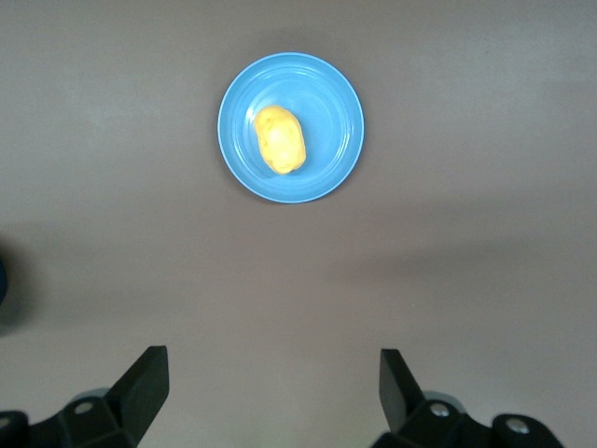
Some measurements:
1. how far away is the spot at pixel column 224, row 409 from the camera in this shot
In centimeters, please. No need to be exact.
60
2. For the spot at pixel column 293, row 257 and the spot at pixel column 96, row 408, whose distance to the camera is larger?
spot at pixel column 293, row 257
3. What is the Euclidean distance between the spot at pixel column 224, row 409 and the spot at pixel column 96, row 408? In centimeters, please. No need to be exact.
56
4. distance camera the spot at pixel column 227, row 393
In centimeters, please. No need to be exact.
59
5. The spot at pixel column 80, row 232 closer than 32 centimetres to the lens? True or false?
False
